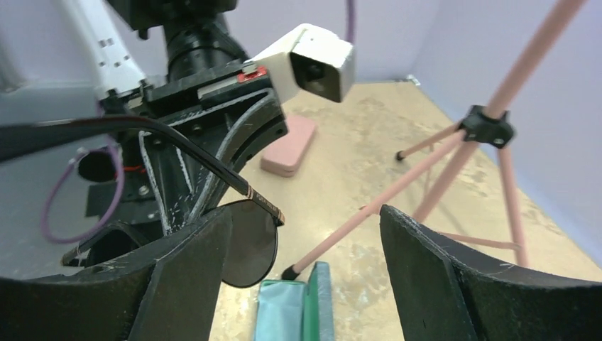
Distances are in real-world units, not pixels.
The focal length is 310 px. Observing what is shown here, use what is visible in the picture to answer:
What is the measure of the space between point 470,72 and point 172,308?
2.968 feet

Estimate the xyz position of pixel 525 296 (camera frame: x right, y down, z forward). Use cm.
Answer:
(3.6, 2.0, 5.0)

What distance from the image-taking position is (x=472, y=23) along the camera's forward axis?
776 millimetres

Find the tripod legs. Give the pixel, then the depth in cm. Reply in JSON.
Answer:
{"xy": [441, 180], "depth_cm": 42.2}

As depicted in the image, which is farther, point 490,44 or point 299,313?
point 490,44

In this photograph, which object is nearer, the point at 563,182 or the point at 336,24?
the point at 563,182

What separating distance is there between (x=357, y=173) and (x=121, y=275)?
0.584 meters

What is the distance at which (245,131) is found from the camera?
8.55 inches

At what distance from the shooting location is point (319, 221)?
533 millimetres

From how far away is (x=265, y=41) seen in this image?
77.7cm

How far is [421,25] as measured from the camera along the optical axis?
899mm

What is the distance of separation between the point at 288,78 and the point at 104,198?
0.418 m

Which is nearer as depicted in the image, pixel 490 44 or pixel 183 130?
pixel 183 130

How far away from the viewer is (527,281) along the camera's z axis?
6.0cm

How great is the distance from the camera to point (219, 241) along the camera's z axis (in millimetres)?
127

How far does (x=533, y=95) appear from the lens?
658mm

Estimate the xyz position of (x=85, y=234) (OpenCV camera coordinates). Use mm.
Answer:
(-319, 86, 440)

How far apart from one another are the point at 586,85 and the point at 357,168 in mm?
453
